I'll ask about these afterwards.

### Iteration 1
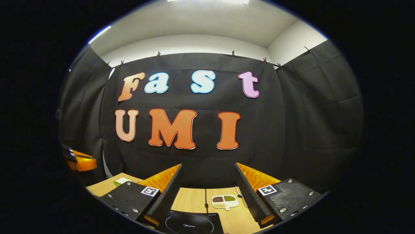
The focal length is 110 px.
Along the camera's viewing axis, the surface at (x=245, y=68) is sixty-nine centimetres out.
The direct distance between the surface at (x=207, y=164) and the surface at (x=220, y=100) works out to forty-three centimetres.

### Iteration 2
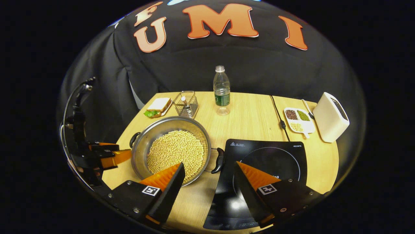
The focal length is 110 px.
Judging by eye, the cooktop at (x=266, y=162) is twenty-four centimetres from the camera.

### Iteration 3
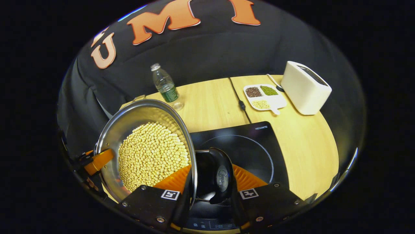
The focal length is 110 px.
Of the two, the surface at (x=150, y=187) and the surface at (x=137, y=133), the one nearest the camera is the surface at (x=150, y=187).
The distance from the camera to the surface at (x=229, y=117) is thirty-one centimetres.

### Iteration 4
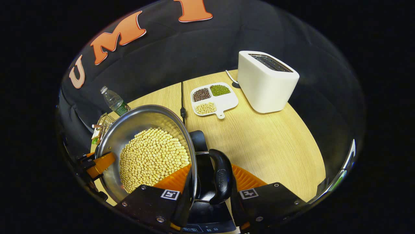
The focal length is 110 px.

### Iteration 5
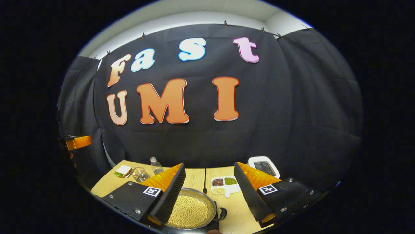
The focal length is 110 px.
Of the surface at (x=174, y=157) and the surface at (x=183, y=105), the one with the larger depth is the surface at (x=174, y=157).
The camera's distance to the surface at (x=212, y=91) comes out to fifty-three centimetres.
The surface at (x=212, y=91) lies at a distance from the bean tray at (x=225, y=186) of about fifty-seven centimetres.
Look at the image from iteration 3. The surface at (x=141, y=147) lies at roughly eighteen centimetres from the camera.
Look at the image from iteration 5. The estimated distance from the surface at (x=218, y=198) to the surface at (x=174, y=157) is forty-one centimetres.
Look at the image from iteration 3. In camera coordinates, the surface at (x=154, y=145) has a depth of eighteen centimetres.
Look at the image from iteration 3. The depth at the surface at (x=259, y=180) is eight centimetres.
